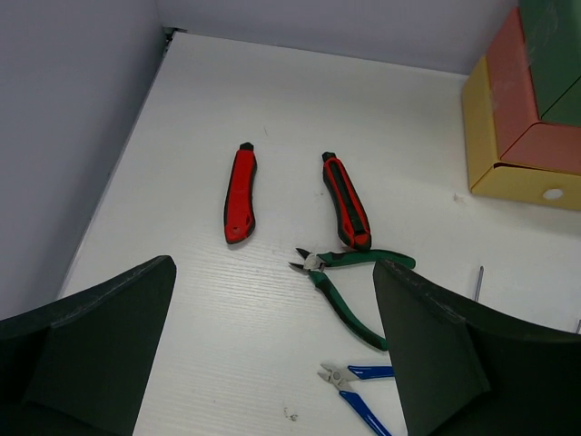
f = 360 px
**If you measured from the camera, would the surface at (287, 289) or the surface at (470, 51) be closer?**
The surface at (287, 289)

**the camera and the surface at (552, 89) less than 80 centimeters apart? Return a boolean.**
True

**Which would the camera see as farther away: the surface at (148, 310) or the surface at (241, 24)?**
The surface at (241, 24)

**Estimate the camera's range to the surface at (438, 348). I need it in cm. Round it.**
Around 9 centimeters

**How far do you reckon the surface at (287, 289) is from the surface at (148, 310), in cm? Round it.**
Around 31 centimeters

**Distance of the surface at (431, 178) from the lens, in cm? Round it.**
Around 51 centimeters

